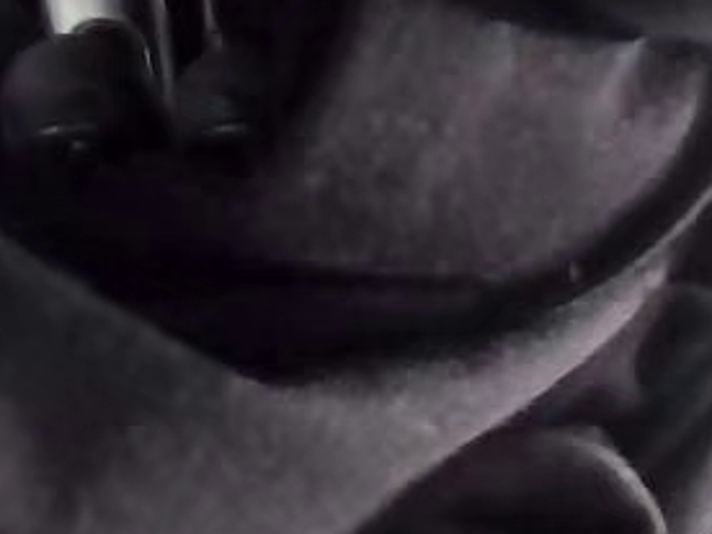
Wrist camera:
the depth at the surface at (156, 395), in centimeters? It's 6.7 centimeters away.
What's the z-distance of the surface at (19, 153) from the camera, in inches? Estimated at 3.4 inches.
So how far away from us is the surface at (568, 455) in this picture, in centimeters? I'd estimate 7.7 centimeters.
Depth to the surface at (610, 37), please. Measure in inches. About 2.5 inches.
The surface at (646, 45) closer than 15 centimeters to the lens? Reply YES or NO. YES
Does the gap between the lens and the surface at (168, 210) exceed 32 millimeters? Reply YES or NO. YES
